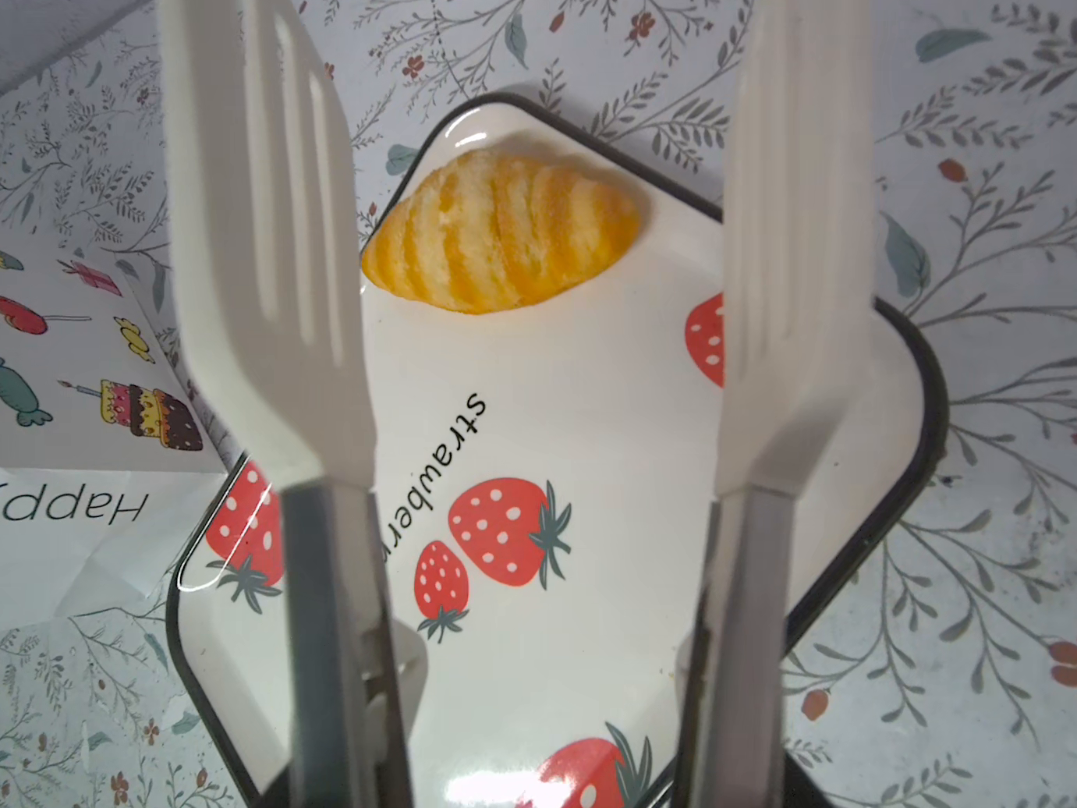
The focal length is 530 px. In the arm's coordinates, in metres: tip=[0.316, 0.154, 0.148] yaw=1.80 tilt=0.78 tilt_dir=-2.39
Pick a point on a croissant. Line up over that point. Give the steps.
Croissant: at (510, 228)
Going straight down, the gripper lands at: (682, 607)
Offset right in the picture ≈ -0.053 m
Offset up in the picture ≈ 0.144 m
Picture right, in the arm's axes = (cos(yaw), sin(yaw)) = (cos(1.80), sin(1.80)) = (-0.227, 0.974)
Picture up, in the arm's axes = (-sin(yaw), cos(yaw)) = (-0.974, -0.227)
Move = offset right × picture right + offset up × picture up = -0.053 × (-0.227, 0.974) + 0.144 × (-0.974, -0.227) = (-0.128, -0.084) m
Goal = tip + move = (0.316, 0.154) + (-0.128, -0.084) = (0.188, 0.070) m
Distance to move = √((-0.128)² + (-0.084)²) = 0.153 m
Lined up to begin with (within 0.02 m)? 0.153 ≥ 0.02, so no
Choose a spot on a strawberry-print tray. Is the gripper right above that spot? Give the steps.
Strawberry-print tray: at (546, 410)
Going straight down, the gripper lands at: (682, 607)
Offset right in the picture ≈ -0.058 m
Offset up in the picture ≈ 0.079 m
Picture right, in the arm's axes = (cos(yaw), sin(yaw)) = (cos(1.80), sin(1.80)) = (-0.227, 0.974)
Picture up, in the arm's axes = (-sin(yaw), cos(yaw)) = (-0.974, -0.227)
Move = offset right × picture right + offset up × picture up = -0.058 × (-0.227, 0.974) + 0.079 × (-0.974, -0.227) = (-0.064, -0.074) m
Goal = tip + move = (0.316, 0.154) + (-0.064, -0.074) = (0.252, 0.080) m
Distance to move = √((-0.064)² + (-0.074)²) = 0.098 m
Lined up (within 0.02 m)? 0.098 ≥ 0.02, so no
